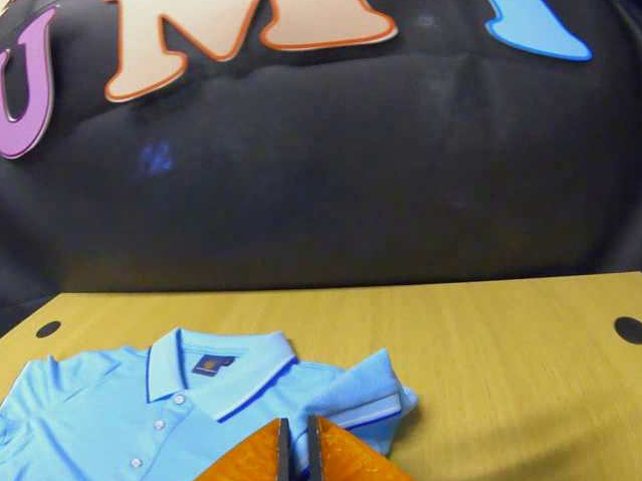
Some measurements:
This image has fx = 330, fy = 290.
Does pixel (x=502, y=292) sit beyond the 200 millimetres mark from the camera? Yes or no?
yes
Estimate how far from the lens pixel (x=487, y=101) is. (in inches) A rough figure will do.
around 12 inches
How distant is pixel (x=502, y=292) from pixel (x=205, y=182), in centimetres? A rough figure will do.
around 40 centimetres
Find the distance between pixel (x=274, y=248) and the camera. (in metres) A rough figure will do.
around 0.41 metres
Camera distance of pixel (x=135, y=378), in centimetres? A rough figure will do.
around 27 centimetres
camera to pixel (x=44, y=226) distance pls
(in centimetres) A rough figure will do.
around 39 centimetres
